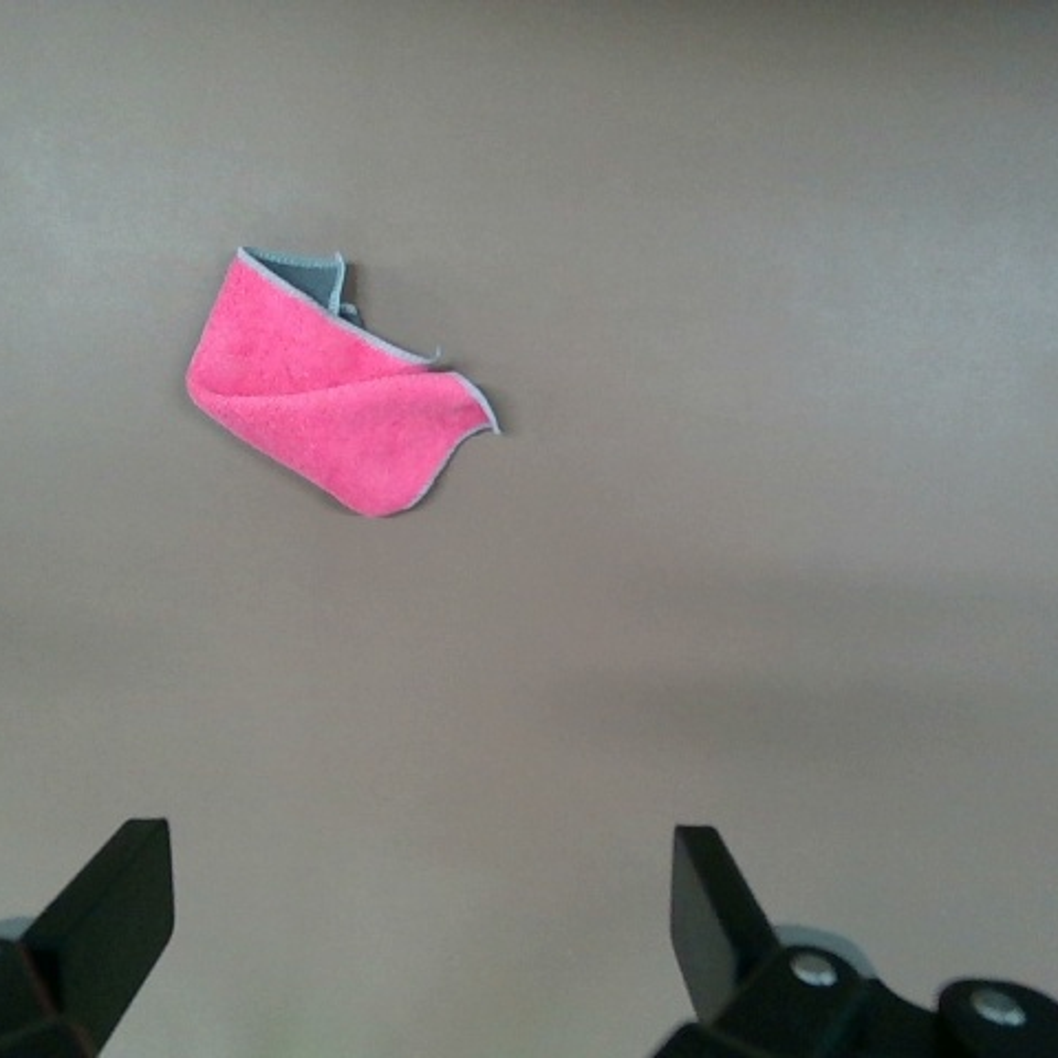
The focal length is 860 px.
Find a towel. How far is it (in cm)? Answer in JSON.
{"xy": [340, 406], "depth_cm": 51.9}
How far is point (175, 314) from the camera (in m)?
0.549
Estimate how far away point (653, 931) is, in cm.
63.5
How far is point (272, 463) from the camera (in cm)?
56.8
